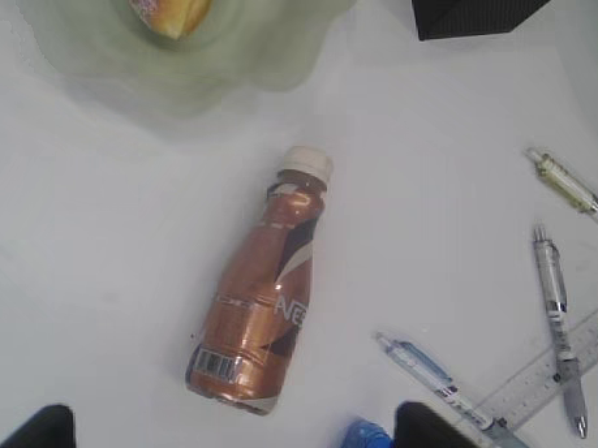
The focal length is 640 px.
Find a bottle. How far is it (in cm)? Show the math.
Pixel: (259, 304)
Edges: (226, 402), (312, 150)
Apparent size = √((312 − 226)² + (402 − 150)²) = 266 px
True size ≈ 16.1 cm
Distance from the camera = focal length × true size / apparent size = 640 × 16.1 / 266 = 38.7 cm
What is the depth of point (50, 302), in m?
0.40
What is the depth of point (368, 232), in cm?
43.6
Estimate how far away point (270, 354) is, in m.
0.36
